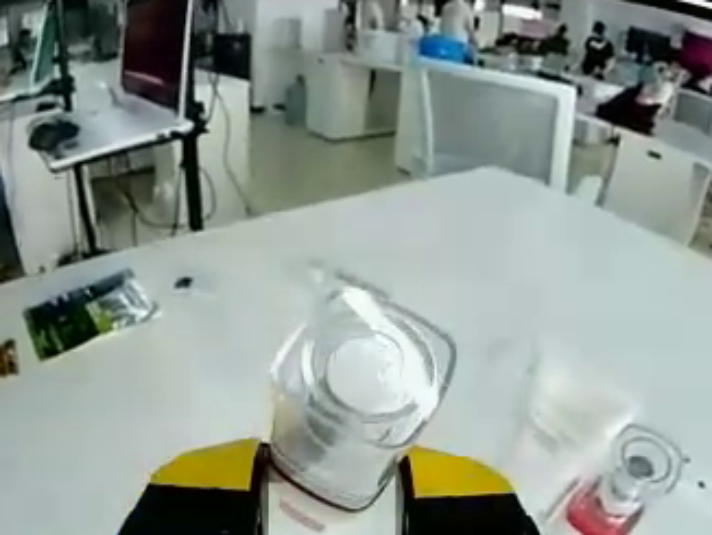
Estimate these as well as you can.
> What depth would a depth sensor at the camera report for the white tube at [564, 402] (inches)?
Close to 16.4 inches.
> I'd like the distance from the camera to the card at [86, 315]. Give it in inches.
The camera is 18.2 inches from the card at [86, 315].
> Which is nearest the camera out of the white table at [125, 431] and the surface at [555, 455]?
The surface at [555, 455] is closer to the camera.
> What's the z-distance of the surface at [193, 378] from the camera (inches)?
Somewhere near 16.2 inches.
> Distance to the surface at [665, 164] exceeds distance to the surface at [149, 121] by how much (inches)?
Around 40.5 inches, I think.
